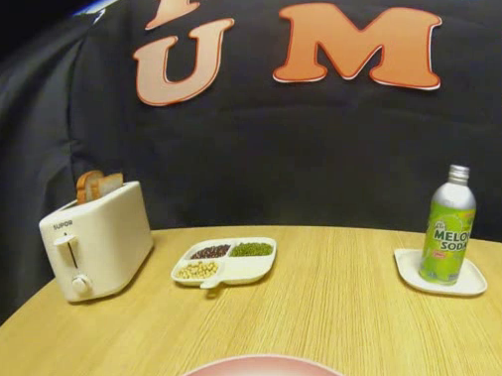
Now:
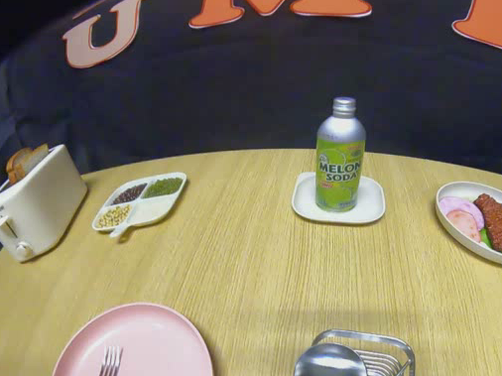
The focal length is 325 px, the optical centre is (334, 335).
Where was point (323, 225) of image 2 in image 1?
[436, 296]
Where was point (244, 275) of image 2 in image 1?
[376, 338]
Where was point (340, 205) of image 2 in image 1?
[449, 278]
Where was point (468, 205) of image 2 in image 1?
out of view
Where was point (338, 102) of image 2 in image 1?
[455, 168]
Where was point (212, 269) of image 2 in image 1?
[337, 331]
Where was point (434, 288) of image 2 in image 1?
out of view
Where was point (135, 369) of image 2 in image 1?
out of view
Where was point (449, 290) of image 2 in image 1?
out of view
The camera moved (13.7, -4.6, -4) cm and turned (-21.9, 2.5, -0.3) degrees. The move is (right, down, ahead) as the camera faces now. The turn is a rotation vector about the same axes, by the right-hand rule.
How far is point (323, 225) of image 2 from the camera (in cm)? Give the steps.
Match in image 1: (436, 296)
Lens distortion: too large to triangulate
Depth ~ 42.0 cm
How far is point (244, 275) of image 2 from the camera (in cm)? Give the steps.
Match in image 1: (376, 338)
Lens distortion: too large to triangulate
Depth ~ 36.8 cm
